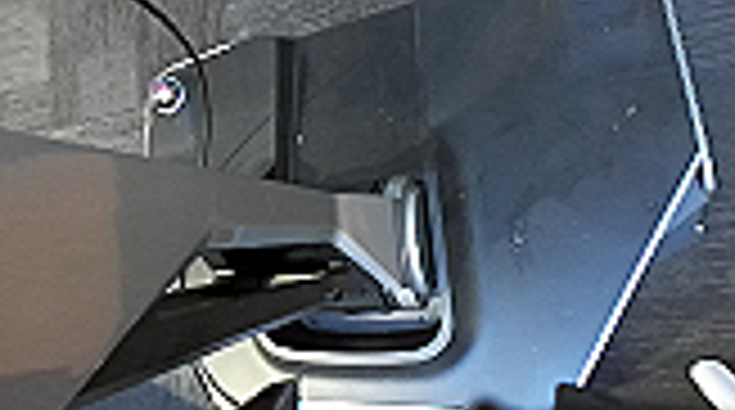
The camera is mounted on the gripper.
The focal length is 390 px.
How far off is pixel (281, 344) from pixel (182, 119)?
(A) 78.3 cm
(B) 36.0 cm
(B) 36.0 cm
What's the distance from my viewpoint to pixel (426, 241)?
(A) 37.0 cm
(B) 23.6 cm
(A) 37.0 cm
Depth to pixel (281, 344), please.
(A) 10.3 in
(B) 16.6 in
(B) 16.6 in
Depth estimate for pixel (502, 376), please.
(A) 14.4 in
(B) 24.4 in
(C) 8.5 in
(A) 14.4 in
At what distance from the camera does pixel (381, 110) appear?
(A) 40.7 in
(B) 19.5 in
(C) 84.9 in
(B) 19.5 in
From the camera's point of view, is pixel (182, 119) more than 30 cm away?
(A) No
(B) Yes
(B) Yes
